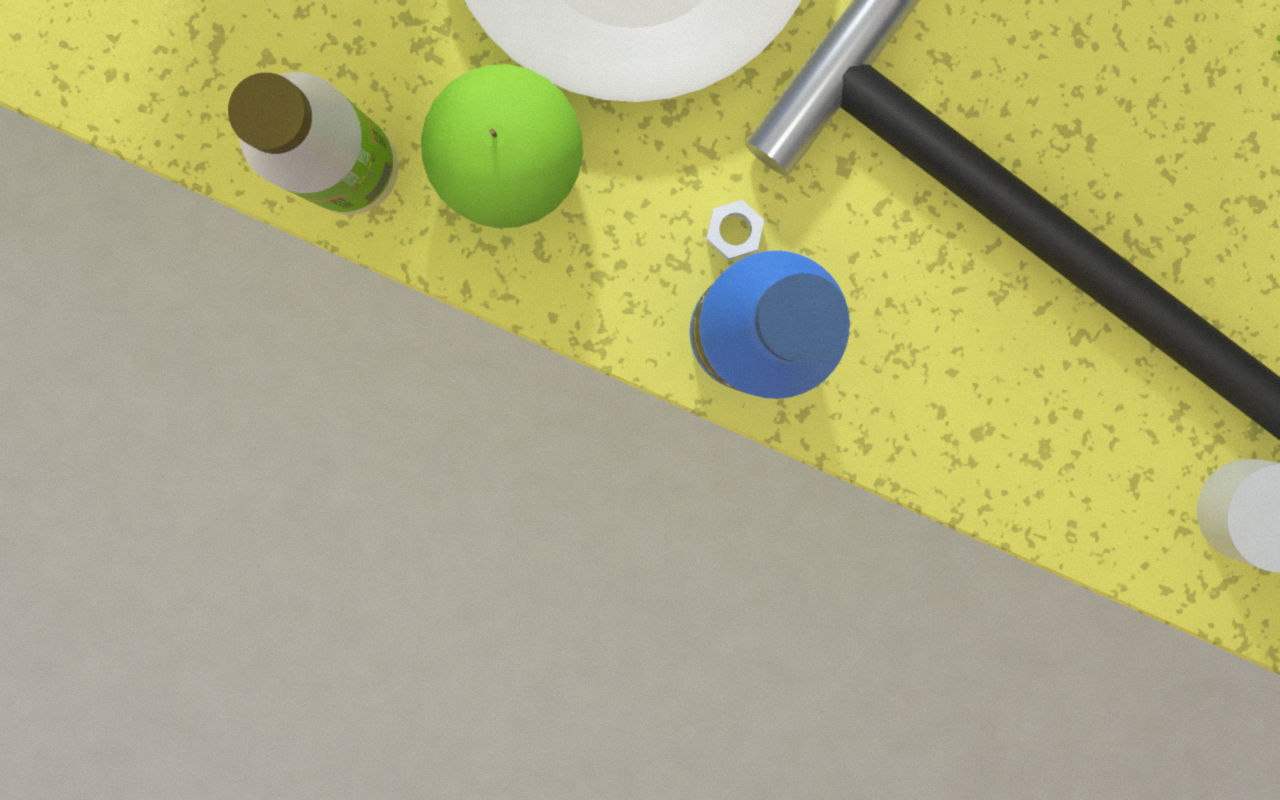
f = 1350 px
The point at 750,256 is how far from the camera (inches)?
21.4 inches.

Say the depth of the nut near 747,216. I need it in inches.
26.3 inches.

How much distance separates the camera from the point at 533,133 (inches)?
24.2 inches.

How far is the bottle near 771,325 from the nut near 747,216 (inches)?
8.9 inches.

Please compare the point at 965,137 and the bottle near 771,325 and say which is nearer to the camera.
The bottle near 771,325.

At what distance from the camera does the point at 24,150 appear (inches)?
51.7 inches.

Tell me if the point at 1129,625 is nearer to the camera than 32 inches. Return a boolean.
False

